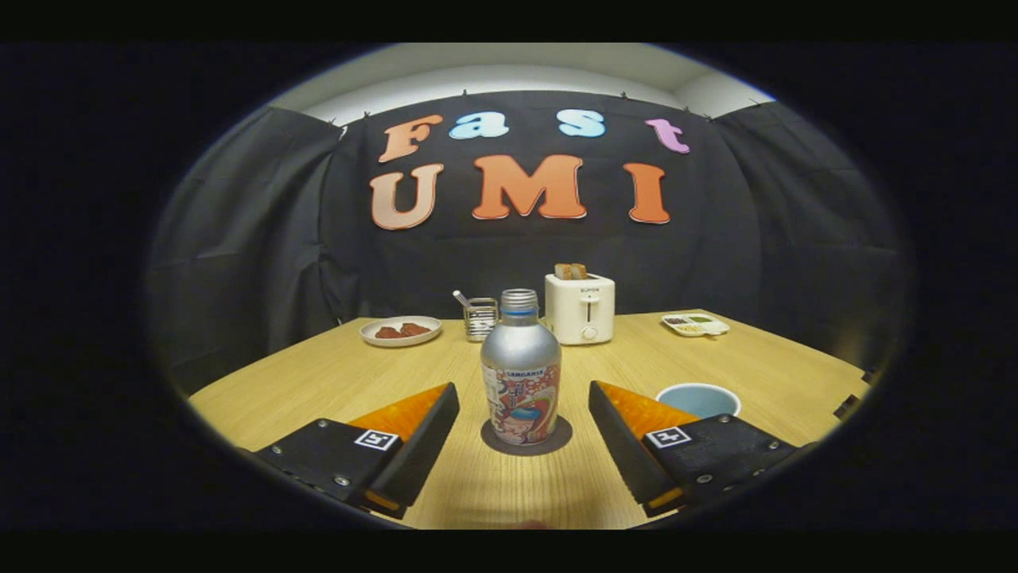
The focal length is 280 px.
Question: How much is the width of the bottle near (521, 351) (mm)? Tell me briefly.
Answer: Measured across, the bottle near (521, 351) comes to 53 mm.

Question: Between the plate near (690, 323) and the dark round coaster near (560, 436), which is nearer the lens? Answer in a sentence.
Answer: Of the plate near (690, 323) and the dark round coaster near (560, 436), the one nearer the lens is the dark round coaster.

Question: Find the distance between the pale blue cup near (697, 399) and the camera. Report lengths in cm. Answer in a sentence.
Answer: The distance from the camera to the pale blue cup near (697, 399) is 15.9 cm.

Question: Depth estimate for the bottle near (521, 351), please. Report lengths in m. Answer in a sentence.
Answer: The bottle near (521, 351) appears at a camera distance of 0.167 m.

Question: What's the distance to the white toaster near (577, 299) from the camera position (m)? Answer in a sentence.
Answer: The white toaster near (577, 299) lies at roughly 0.437 m from the camera.

